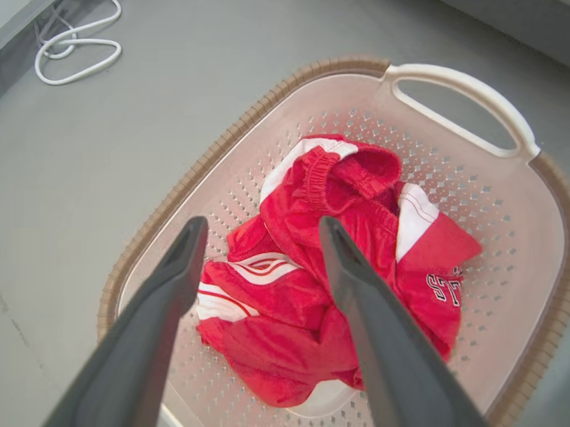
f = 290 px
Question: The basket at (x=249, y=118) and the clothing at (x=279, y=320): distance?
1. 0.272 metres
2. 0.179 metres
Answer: 2

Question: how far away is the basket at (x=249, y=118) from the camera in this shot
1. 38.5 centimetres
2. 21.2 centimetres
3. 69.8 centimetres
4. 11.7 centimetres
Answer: 2

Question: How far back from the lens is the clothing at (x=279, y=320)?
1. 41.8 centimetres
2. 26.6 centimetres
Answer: 2

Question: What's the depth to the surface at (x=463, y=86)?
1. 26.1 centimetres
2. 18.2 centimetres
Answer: 2

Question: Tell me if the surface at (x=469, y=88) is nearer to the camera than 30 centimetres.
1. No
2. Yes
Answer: 2

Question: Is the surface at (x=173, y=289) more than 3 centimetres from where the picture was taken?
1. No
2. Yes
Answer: 2

